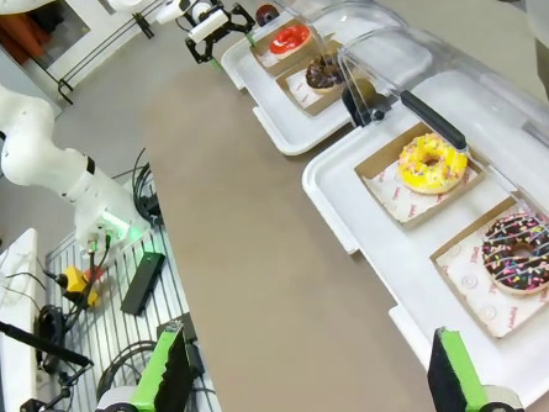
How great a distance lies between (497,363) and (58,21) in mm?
3805

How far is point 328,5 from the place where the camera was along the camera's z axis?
0.613 meters

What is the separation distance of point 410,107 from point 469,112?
0.115 metres

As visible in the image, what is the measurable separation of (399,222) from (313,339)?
0.183 metres

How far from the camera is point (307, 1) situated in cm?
63.6

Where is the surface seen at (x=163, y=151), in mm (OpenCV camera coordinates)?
(-244, -121, 958)

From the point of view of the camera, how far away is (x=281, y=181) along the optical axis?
724mm

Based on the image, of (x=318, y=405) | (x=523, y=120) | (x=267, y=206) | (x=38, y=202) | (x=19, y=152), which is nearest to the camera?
(x=523, y=120)

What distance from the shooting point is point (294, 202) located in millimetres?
685

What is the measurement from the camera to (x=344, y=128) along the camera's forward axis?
71.2 cm

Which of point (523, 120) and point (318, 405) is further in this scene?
point (318, 405)

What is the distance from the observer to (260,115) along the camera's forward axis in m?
0.806

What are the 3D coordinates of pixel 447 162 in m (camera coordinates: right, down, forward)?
(0.223, -0.057, 0.547)

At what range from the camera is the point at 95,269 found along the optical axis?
102.2 cm

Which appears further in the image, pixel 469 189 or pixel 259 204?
pixel 259 204

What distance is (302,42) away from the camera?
0.873 metres

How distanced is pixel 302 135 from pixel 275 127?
0.053 m

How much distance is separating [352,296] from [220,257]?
0.240 m

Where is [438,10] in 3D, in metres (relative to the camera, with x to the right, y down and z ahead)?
(0.900, -1.089, 2.200)

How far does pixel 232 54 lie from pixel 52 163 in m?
0.481

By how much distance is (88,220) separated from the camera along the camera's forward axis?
1.028 metres

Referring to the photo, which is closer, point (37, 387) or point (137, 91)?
point (37, 387)

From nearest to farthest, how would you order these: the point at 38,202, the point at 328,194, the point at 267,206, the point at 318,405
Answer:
the point at 318,405
the point at 328,194
the point at 267,206
the point at 38,202
